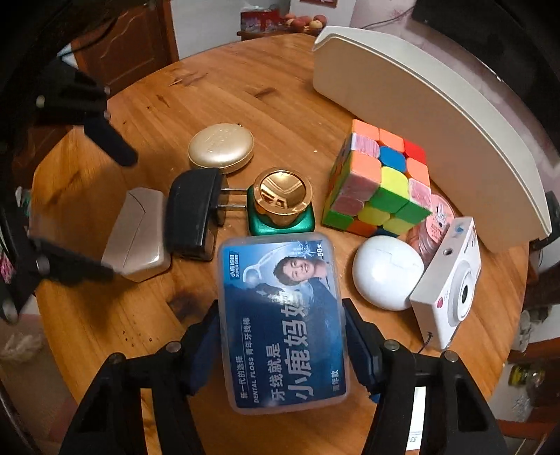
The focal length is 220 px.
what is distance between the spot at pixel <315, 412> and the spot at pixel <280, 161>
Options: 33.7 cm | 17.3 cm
17.3 cm
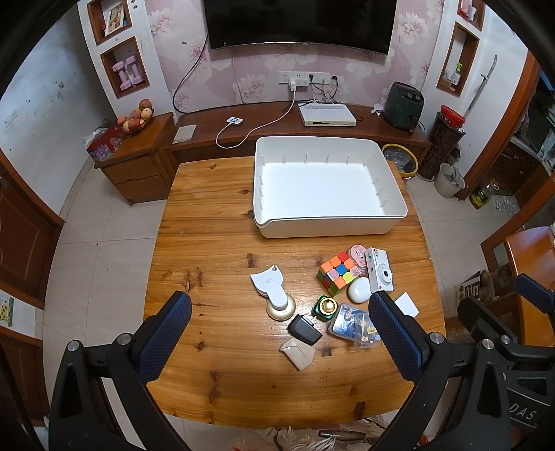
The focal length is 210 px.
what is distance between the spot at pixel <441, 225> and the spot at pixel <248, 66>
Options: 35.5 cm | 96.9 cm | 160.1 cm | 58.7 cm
160.1 cm
